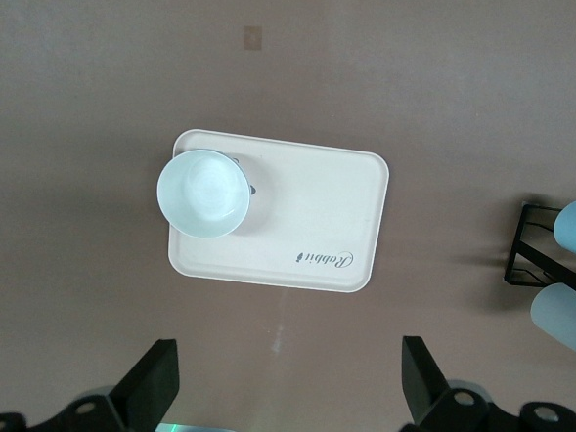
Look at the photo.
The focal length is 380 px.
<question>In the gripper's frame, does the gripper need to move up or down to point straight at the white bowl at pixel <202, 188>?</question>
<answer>up</answer>
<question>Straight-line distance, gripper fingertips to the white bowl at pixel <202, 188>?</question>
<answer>approximately 40.2 centimetres</answer>
